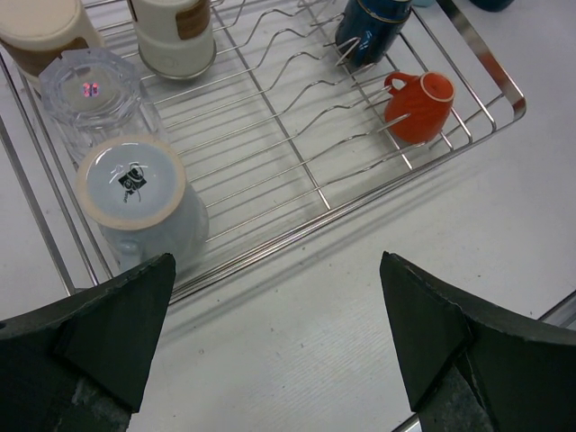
Prompt: Would you say the spot at pixel x=266, y=212 is behind the spot at pixel x=397, y=53, depth-wise, from the camera's view? Write 1 for yes and 0 for no.
Response: 0

Prompt: Give the depth of the spot at pixel x=406, y=265 relative to the camera.
Response: Maybe 12.1 centimeters.

Prompt: Quick one: depth of the spot at pixel x=480, y=197?
Response: Its depth is about 41.6 centimeters.

Prompt: Estimate the distance between the camera and the spot at pixel x=193, y=27.
Response: That's 30.1 centimeters.

